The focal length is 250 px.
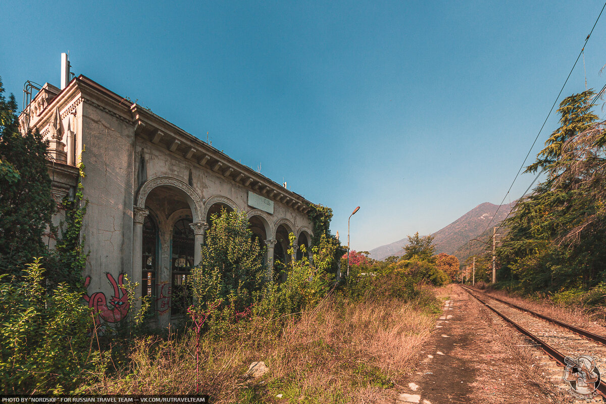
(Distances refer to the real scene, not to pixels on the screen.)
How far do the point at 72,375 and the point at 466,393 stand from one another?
5.68 metres

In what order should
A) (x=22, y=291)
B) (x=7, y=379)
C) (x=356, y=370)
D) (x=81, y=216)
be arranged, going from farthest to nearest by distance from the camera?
(x=81, y=216), (x=356, y=370), (x=22, y=291), (x=7, y=379)

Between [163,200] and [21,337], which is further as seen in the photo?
[163,200]

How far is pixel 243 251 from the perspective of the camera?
6.96m

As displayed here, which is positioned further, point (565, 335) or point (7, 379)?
point (565, 335)

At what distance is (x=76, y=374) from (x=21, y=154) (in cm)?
422

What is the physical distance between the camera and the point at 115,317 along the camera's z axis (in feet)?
19.8

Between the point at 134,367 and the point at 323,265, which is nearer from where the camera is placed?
the point at 134,367

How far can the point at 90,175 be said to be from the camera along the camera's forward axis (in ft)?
20.3

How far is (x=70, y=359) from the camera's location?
3.30 m

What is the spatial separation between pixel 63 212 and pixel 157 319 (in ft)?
17.7

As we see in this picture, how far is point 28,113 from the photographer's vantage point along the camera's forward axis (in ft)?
26.2

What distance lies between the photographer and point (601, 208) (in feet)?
32.0

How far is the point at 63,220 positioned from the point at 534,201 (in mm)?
27231

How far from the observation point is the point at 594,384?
4.10 meters

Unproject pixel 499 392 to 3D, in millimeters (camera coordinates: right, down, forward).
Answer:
(3201, 3102, 4121)

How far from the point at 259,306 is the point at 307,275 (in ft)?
6.51

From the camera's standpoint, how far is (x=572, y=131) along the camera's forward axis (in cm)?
1775

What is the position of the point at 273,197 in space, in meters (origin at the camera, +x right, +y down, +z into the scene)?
(-1.52, -0.23, 13.30)

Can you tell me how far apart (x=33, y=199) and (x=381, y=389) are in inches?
280

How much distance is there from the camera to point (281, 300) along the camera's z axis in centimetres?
720

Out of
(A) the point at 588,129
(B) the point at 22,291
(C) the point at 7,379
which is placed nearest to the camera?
(C) the point at 7,379

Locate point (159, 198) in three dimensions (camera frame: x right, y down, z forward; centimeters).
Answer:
(-566, -15, 1002)
